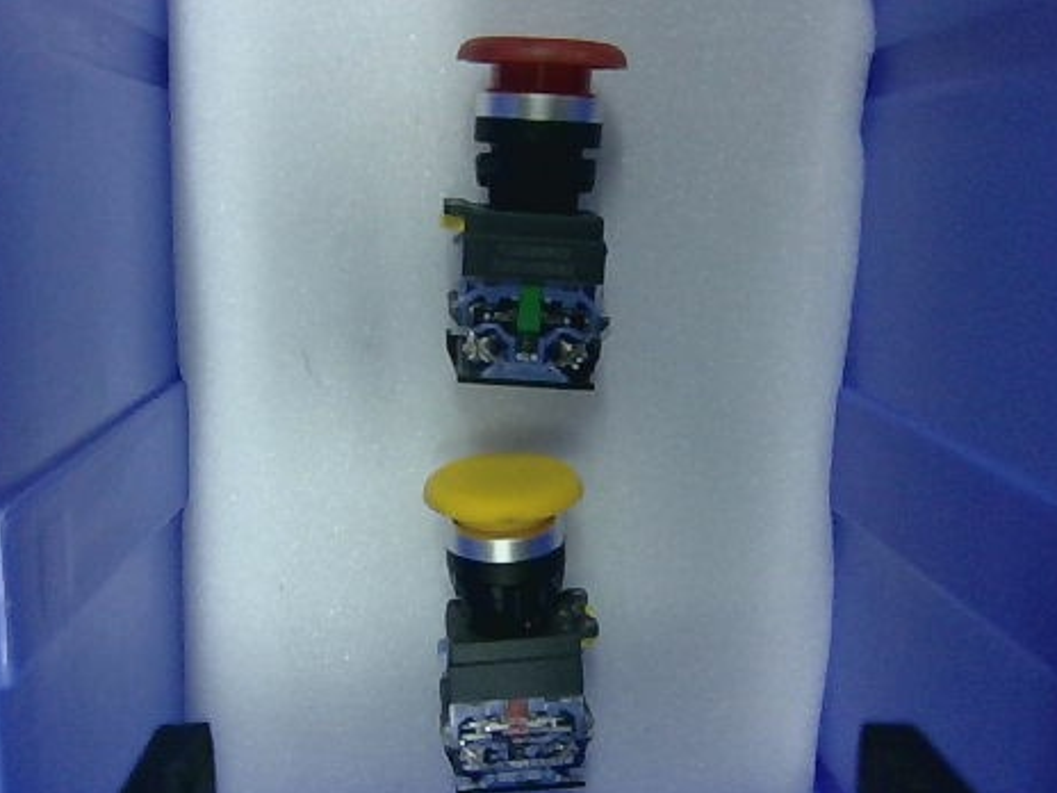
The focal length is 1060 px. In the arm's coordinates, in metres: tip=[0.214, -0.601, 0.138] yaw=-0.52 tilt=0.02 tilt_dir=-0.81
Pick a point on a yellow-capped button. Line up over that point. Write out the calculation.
Yellow-capped button: pixel (504, 593)
Where the gripper would land: (513, 566)
Error right in the image ≈ -0.002 m
Error up in the image ≈ -0.007 m
Image right, in the arm's axes = (cos(yaw), sin(yaw)) = (cos(-0.52), sin(-0.52)) = (0.868, -0.497)
Image up, in the arm's axes = (-sin(yaw), cos(yaw)) = (0.497, 0.868)
Move = error right × image right + error up × image up = -0.002 × (0.868, -0.497) + (-0.007) × (0.497, 0.868) = (-0.005, -0.005) m
Target = tip + move = (0.214, -0.601) + (-0.005, -0.005) = (0.209, -0.606) m
Length of the move = √((-0.005)² + (-0.005)²) = 0.007 m
Lined up to begin with (within 0.02 m)? 0.007 < 0.02, so yes
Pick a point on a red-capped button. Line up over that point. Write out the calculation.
Red-capped button: pixel (531, 203)
Where the gripper would land: (513, 566)
Error right in the image ≈ 0.006 m
Error up in the image ≈ 0.084 m
Image right, in the arm's axes = (cos(yaw), sin(yaw)) = (cos(-0.52), sin(-0.52)) = (0.868, -0.497)
Image up, in the arm's axes = (-sin(yaw), cos(yaw)) = (0.497, 0.868)
Move = error right × image right + error up × image up = 0.006 × (0.868, -0.497) + 0.084 × (0.497, 0.868) = (0.047, 0.070) m
Target = tip + move = (0.214, -0.601) + (0.047, 0.070) = (0.261, -0.531) m
Length of the move = √(0.047² + 0.070²) = 0.084 m
Lined up to begin with (within 0.02 m)? 0.084 ≥ 0.02, so no
